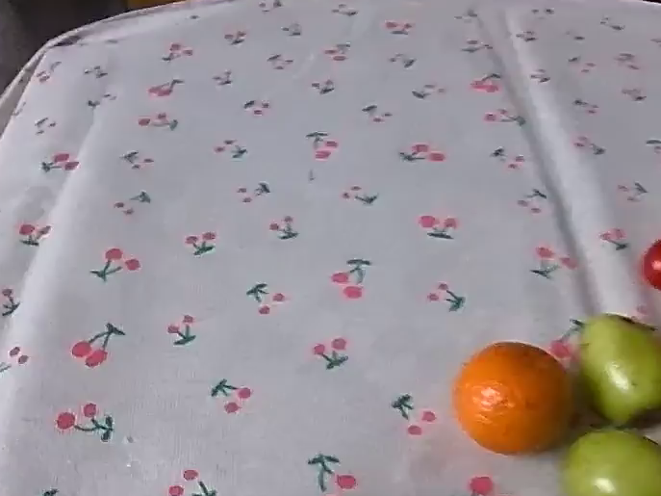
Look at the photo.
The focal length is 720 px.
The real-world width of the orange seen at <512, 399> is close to 33 mm.
